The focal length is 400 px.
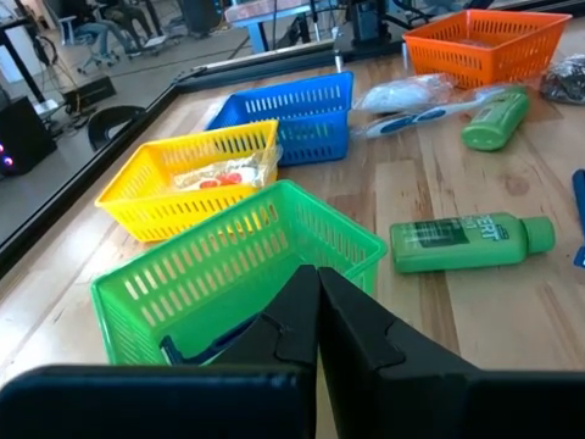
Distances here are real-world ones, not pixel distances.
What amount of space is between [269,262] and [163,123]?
1.474 feet

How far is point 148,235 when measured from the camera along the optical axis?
0.373 m

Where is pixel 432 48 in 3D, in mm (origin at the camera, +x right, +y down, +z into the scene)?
(174, -214, 499)

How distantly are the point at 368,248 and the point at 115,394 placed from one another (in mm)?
204

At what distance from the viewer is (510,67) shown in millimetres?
447

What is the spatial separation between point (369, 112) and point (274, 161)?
222mm

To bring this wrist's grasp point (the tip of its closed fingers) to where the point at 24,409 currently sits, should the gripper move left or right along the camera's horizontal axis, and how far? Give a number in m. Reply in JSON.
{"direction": "left", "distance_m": 0.030}

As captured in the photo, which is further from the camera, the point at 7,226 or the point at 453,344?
the point at 7,226

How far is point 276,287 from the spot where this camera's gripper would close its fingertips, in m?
0.185

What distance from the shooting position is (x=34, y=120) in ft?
10.679

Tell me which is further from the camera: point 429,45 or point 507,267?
point 429,45

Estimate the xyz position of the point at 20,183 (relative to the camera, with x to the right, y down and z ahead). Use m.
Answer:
(-2.082, -0.275, 2.929)

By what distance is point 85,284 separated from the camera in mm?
351

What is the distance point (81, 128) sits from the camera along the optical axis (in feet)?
11.979

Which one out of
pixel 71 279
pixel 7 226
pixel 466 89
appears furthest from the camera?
pixel 7 226

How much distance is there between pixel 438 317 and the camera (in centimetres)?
24.2

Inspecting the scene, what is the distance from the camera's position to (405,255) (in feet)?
0.862

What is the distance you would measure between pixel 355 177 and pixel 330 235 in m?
0.143

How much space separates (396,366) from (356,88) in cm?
56.7

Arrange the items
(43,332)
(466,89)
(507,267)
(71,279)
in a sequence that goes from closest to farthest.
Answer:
(507,267) → (43,332) → (71,279) → (466,89)

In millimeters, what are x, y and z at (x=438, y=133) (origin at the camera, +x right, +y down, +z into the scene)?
(153, -90, 421)

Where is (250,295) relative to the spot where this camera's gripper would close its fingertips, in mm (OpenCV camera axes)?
(-38, 36, 180)

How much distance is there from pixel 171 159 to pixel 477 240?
314 millimetres

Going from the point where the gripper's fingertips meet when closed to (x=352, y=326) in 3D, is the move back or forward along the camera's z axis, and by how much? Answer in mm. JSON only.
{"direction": "back", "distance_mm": 38}

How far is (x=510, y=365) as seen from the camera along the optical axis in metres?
0.209

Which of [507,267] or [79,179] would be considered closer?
[507,267]

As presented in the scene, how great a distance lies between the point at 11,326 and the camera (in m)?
0.328
